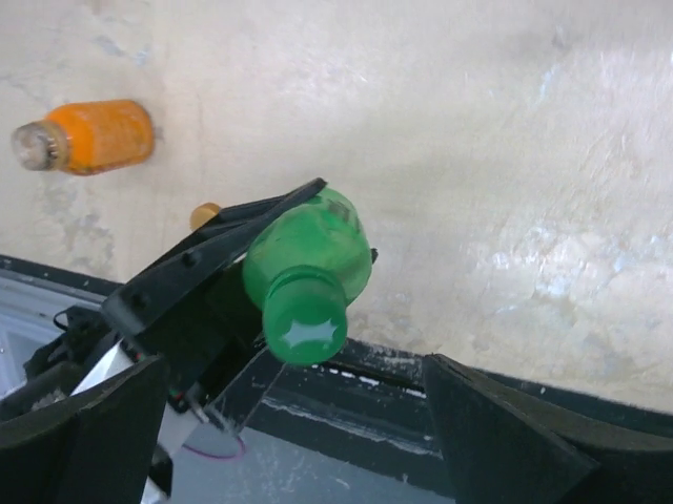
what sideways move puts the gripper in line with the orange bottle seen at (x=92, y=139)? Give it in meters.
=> The lateral offset of the orange bottle seen at (x=92, y=139) from the gripper fingertips is 0.171 m to the left.
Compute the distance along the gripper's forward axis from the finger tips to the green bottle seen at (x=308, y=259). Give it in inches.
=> The gripper's remaining advance to be level with the green bottle seen at (x=308, y=259) is 2.3 in.
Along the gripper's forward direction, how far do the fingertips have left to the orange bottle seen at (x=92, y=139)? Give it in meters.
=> The along-axis distance from the fingertips to the orange bottle seen at (x=92, y=139) works out to 0.268 m.
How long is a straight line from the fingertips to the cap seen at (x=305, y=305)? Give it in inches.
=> Straight-line range from the fingertips to the cap seen at (x=305, y=305): 0.9 in.
